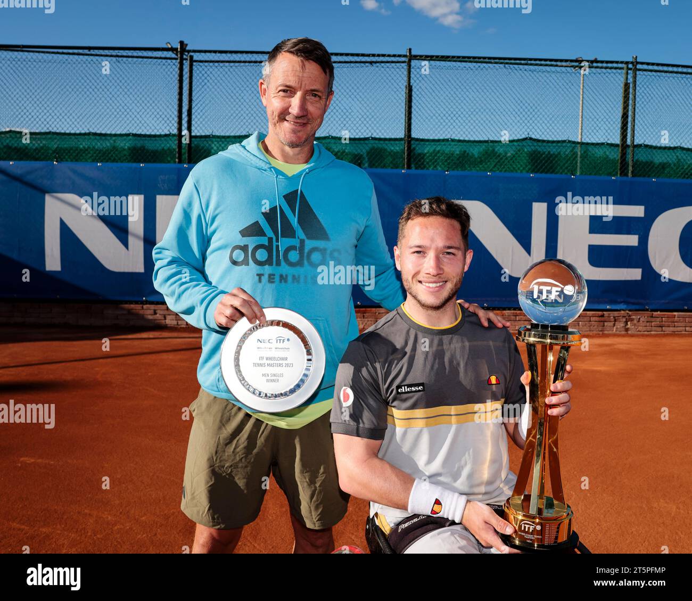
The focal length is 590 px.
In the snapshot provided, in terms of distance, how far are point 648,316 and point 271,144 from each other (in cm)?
927

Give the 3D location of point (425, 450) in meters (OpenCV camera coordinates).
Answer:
(0.22, 0.42, 1.65)

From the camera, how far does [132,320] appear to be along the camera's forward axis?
9492 mm

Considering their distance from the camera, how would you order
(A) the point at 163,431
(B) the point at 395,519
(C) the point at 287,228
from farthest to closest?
1. (A) the point at 163,431
2. (C) the point at 287,228
3. (B) the point at 395,519

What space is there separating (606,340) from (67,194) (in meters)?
8.70

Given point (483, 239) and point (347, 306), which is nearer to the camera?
point (347, 306)

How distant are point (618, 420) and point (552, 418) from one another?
13.7ft

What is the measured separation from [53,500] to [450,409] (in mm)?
2894

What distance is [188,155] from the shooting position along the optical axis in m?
9.47

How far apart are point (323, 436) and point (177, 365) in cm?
529

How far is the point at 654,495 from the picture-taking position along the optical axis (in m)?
3.67

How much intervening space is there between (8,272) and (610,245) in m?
9.62

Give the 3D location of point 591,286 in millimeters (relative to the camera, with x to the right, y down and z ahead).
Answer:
(3946, -231, 9492)

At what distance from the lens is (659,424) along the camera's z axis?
500cm

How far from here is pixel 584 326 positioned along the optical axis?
31.6ft

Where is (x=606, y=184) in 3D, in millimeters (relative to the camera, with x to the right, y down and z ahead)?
(4165, -1859, 9445)

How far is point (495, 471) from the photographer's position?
1700 millimetres

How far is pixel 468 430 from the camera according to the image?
5.52 feet

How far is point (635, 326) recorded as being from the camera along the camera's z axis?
9688mm

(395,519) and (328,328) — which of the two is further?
(328,328)

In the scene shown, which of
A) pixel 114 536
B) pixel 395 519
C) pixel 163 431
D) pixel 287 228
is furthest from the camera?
pixel 163 431

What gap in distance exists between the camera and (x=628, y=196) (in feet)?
31.0

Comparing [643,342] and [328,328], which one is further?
[643,342]
